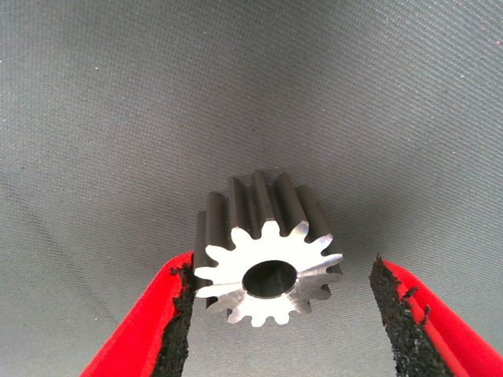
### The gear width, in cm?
4.0cm.

